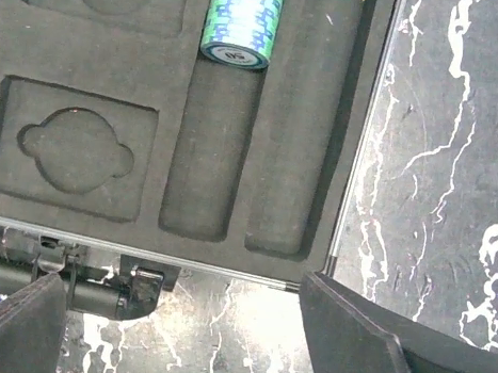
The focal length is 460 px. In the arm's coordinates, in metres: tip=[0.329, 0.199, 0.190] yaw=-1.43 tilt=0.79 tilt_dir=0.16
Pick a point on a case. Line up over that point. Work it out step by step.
Case: pixel (137, 149)
Going straight down, the gripper lands at: (176, 234)
Error right in the image ≈ -0.023 m
Error up in the image ≈ 0.050 m
Image right, in the arm's axes = (cos(yaw), sin(yaw)) = (cos(-1.43), sin(-1.43)) = (0.140, -0.990)
Image up, in the arm's axes = (-sin(yaw), cos(yaw)) = (0.990, 0.140)
Move = error right * image right + error up * image up = -0.023 * (0.140, -0.990) + 0.050 * (0.990, 0.140) = (0.046, 0.030) m
Goal = tip + move = (0.329, 0.199) + (0.046, 0.030) = (0.375, 0.229) m
Distance to move = sqrt(0.046^2 + 0.030^2) = 0.055 m
Lined up to begin with (within 0.02 m)? 0.055 >= 0.02, so no
